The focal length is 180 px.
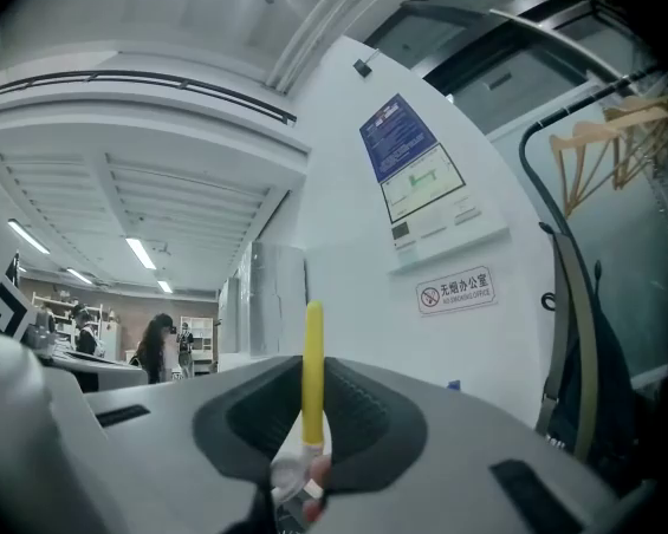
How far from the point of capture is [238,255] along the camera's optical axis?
3.125m

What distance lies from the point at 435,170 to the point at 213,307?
6.295 m

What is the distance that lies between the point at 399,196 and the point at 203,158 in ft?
4.656

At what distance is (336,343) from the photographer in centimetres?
86.9

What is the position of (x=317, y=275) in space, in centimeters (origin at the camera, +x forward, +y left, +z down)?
(109.3, 10.1, 5.4)

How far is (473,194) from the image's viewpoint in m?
0.451

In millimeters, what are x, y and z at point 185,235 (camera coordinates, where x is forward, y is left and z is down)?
(2321, 2397, -527)

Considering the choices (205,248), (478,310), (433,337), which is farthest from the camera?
(205,248)

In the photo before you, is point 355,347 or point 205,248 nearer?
point 355,347

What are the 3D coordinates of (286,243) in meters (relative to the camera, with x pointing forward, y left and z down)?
(1.554, 0.421, -0.209)

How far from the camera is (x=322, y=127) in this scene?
53.85 inches

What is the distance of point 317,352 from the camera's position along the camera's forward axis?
0.339ft

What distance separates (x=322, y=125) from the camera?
1373mm

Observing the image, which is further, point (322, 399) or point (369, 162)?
point (369, 162)

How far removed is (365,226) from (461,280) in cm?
48.2

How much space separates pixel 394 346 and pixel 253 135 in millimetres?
1747

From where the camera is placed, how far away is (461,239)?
473 millimetres

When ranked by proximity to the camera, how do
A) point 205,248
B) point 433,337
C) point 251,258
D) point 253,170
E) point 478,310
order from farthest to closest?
1. point 205,248
2. point 253,170
3. point 251,258
4. point 433,337
5. point 478,310

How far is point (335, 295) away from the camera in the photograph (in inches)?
36.94

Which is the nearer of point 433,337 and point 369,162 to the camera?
point 433,337

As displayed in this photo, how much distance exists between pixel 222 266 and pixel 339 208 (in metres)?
3.640

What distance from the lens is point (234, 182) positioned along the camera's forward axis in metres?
1.684

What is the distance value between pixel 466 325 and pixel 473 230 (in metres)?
0.277
